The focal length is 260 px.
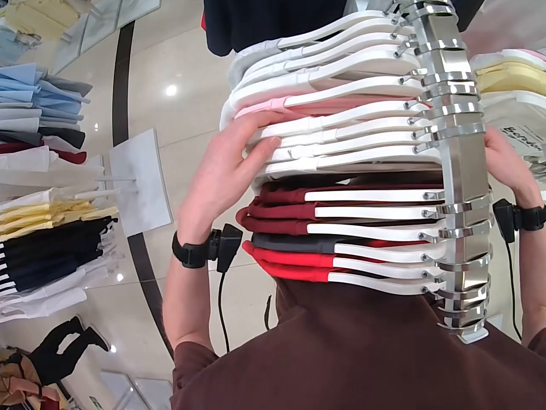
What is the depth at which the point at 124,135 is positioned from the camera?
143.9 centimetres

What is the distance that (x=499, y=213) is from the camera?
0.291m

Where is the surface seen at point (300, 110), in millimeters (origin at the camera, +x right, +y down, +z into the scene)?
(35, -134, 355)

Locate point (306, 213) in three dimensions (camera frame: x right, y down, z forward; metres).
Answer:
(0.041, 0.010, 0.326)

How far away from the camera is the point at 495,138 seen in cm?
26.3

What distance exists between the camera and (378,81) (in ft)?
0.795

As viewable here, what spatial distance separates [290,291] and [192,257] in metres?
0.243

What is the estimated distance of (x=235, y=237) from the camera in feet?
1.176

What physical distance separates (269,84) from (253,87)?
27mm

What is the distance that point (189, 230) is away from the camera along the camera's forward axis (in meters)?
0.323

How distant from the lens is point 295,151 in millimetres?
330

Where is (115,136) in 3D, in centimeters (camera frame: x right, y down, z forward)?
(-106.0, -45.9, 146.8)

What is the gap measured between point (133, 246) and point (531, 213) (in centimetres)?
186.0

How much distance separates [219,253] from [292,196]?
0.130m

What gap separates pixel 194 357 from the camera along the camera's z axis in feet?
1.007

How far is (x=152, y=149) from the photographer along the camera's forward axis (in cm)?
141.0

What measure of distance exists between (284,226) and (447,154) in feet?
0.749
